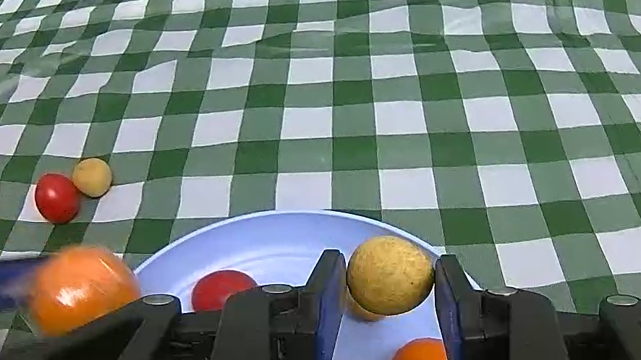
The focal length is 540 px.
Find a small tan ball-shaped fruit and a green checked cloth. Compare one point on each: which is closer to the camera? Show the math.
Small tan ball-shaped fruit: at (391, 277), depth ≈ 13.3 cm
Green checked cloth: at (469, 16), depth ≈ 44.5 cm
Compare the depths: 13.3 < 44.5
Closer: small tan ball-shaped fruit
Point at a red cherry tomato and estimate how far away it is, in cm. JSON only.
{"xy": [56, 197], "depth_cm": 28.8}
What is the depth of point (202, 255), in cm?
26.1
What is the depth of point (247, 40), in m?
0.432
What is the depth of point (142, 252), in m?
0.282
